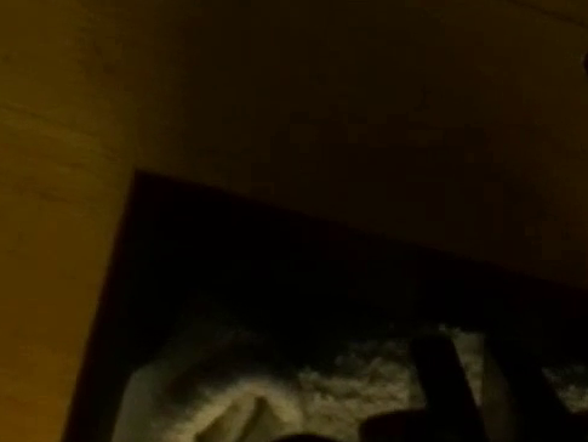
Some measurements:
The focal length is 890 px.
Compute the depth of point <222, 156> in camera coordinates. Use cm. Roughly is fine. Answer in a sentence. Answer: That's 26 centimeters.
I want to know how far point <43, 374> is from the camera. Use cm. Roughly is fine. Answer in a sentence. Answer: I'd say 26 centimeters.
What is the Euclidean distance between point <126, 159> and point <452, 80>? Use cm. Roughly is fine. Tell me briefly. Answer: About 10 centimeters.
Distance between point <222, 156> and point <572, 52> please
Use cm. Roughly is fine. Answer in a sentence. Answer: My estimate is 11 centimeters.
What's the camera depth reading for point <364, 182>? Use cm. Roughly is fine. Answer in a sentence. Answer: That's 26 centimeters.
